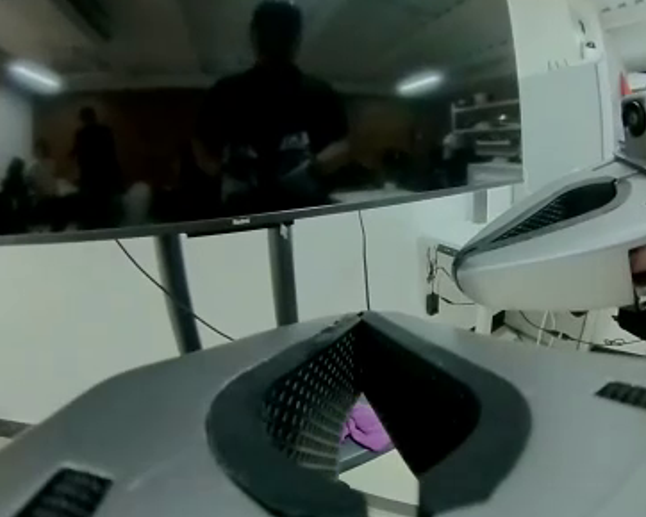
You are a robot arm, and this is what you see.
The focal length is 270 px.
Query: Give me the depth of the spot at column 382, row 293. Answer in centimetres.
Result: Approx. 111.4 centimetres
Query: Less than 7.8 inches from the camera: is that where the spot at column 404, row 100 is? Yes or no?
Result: No
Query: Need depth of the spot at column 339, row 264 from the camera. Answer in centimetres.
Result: Approx. 100.7 centimetres
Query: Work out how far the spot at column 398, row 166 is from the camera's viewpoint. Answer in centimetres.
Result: Approx. 40.0 centimetres
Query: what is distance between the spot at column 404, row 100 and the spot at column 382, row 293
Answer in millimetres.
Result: Approx. 852 millimetres
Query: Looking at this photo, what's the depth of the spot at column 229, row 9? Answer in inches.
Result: Approx. 10.1 inches
